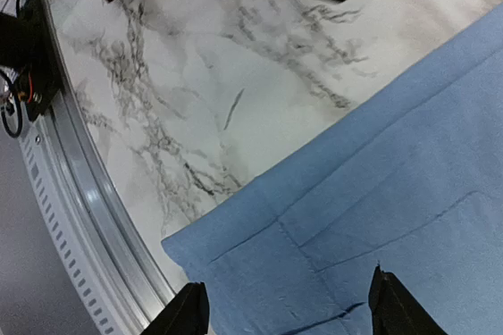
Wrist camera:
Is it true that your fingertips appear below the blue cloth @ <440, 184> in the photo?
Yes.
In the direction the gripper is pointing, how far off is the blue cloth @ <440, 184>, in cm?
Looking down the gripper's axis, the fingertips are behind the blue cloth @ <440, 184> by 6.4 centimetres.
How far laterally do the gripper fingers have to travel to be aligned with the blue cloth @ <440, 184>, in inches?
The sideways correction needed to align the end effector with the blue cloth @ <440, 184> is 3.4 inches right.
